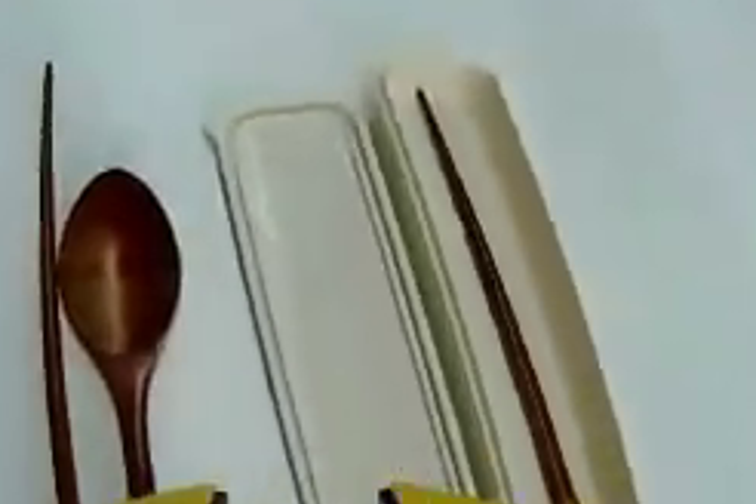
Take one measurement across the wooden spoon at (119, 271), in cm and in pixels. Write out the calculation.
Actual span ~ 9.0 cm
Endpoints: (119, 170), (119, 444)
Span in pixels = 444 - 170 = 274 px
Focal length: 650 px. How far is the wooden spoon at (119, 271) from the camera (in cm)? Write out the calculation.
Distance = focal length * actual span / span in pixels = 650 * 9.0 / 274 = 21.4 cm
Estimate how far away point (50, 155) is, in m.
0.228
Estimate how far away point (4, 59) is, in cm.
24.0
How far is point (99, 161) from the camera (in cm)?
23.2
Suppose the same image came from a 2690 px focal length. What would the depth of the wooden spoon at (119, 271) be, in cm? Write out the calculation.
Distance = focal length * actual span / span in pixels = 2690 * 9.0 / 274 = 88.4 cm
